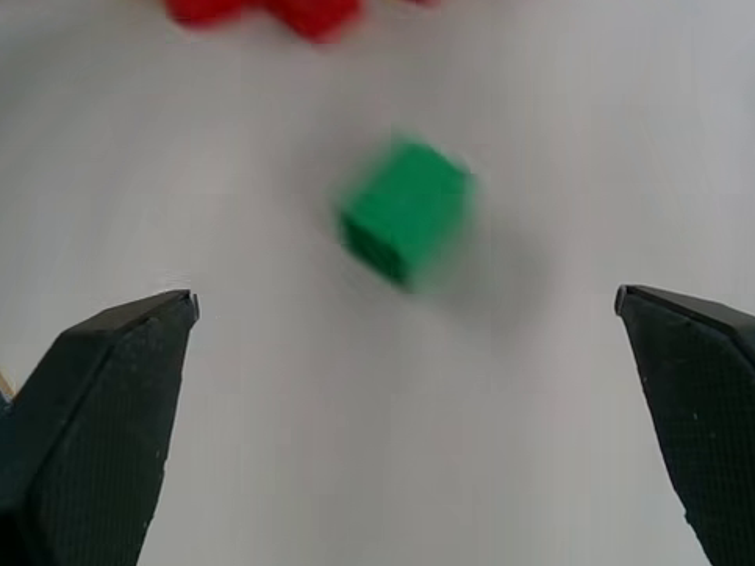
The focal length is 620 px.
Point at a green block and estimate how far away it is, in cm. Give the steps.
Location: (407, 211)
Endpoints: (366, 263), (446, 156)
Size in the image = sqrt((446 - 366)^2 + (263 - 156)^2) = 134 px
True size ≈ 4.5 cm
Depth = focal length * true size / size in the image = 620 * 4.5 / 134 = 20.8 cm
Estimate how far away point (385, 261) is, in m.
0.21
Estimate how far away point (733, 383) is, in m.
0.07
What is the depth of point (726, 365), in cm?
7.4
